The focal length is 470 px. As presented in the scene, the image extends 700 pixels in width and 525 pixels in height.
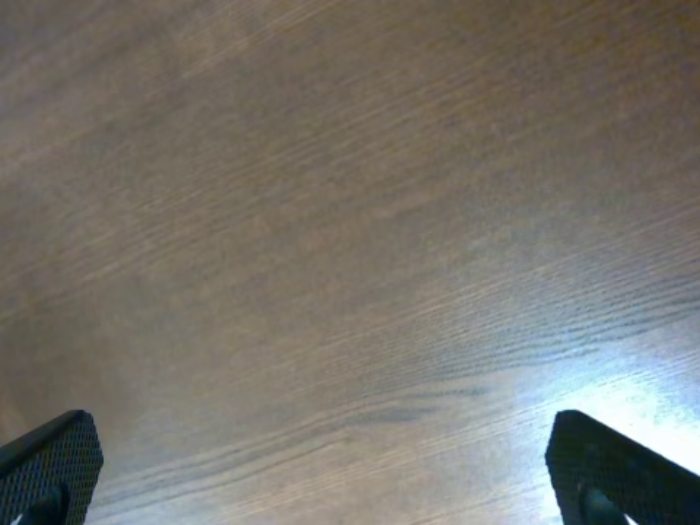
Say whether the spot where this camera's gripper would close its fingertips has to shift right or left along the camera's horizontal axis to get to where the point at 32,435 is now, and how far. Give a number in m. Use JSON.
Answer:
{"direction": "left", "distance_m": 0.046}

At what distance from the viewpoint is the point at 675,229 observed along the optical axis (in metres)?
0.31

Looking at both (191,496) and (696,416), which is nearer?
(696,416)

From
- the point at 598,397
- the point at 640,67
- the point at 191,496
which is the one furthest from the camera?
the point at 191,496

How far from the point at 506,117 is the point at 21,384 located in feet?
1.31

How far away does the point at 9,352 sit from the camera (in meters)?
0.34

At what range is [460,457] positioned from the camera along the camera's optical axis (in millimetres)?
330

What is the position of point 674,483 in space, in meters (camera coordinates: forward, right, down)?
(0.067, 0.044, 0.030)

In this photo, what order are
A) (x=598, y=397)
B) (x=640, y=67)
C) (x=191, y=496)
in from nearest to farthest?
1. (x=640, y=67)
2. (x=598, y=397)
3. (x=191, y=496)

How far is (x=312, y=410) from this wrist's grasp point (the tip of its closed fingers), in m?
0.25

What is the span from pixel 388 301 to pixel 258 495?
0.17m

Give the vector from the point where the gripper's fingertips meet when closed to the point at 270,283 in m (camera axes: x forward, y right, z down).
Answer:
(0.231, -0.049, -0.020)

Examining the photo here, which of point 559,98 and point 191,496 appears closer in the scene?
point 559,98

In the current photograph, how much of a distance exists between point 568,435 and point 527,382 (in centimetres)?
24.8

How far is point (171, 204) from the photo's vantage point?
1.064ft

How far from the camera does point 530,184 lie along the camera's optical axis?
311 mm

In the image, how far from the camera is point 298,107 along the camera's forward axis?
0.31 m

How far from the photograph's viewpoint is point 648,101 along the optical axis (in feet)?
0.99

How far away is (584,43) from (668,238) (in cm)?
13.3

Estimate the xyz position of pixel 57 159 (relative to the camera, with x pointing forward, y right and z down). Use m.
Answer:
(0.326, -0.211, -0.074)

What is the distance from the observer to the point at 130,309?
0.33 meters

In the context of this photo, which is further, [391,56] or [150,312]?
[150,312]

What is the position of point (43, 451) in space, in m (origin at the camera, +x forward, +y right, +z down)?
(0.074, -0.050, 0.031)

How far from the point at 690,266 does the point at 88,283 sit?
15.99 inches

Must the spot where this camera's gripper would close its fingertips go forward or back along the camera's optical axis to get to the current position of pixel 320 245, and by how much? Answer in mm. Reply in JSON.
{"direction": "forward", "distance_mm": 227}

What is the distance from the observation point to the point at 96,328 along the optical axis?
1.101 feet

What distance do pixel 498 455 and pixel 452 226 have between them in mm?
159
